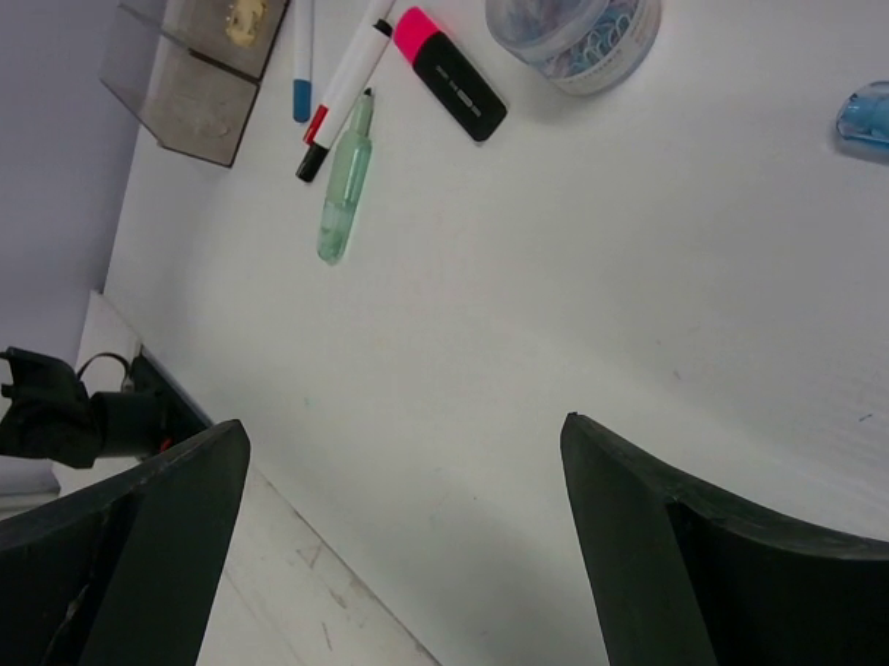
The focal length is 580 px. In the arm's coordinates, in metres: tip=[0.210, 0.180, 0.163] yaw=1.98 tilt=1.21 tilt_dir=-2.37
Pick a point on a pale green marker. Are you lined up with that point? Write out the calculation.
Pale green marker: at (354, 149)
Where the gripper would land if lowered straight down: (638, 442)
Offset right in the picture ≈ -0.164 m
Offset up in the picture ≈ 0.197 m
Picture right, in the arm's axes = (cos(yaw), sin(yaw)) = (cos(1.98), sin(1.98)) = (-0.398, 0.917)
Picture up, in the arm's axes = (-sin(yaw), cos(yaw)) = (-0.917, -0.398)
Move = offset right × picture right + offset up × picture up = -0.164 × (-0.398, 0.917) + 0.197 × (-0.917, -0.398) = (-0.115, -0.229) m
Target = tip + move = (0.210, 0.180) + (-0.115, -0.229) = (0.095, -0.049) m
Length of the move = √((-0.115)² + (-0.229)²) = 0.256 m
Lined up (within 0.02 m)? 0.256 ≥ 0.02, so no
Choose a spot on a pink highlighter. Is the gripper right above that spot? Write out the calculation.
Pink highlighter: at (432, 54)
Where the gripper would land if lowered straight down: (638, 442)
Offset right in the picture ≈ -0.090 m
Offset up in the picture ≈ 0.223 m
Picture right, in the arm's axes = (cos(yaw), sin(yaw)) = (cos(1.98), sin(1.98)) = (-0.398, 0.917)
Picture up, in the arm's axes = (-sin(yaw), cos(yaw)) = (-0.917, -0.398)
Move = offset right × picture right + offset up × picture up = -0.090 × (-0.398, 0.917) + 0.223 × (-0.917, -0.398) = (-0.169, -0.171) m
Target = tip + move = (0.210, 0.180) + (-0.169, -0.171) = (0.041, 0.009) m
Length of the move = √((-0.169)² + (-0.171)²) = 0.240 m
Lined up (within 0.02 m)? 0.240 ≥ 0.02, so no
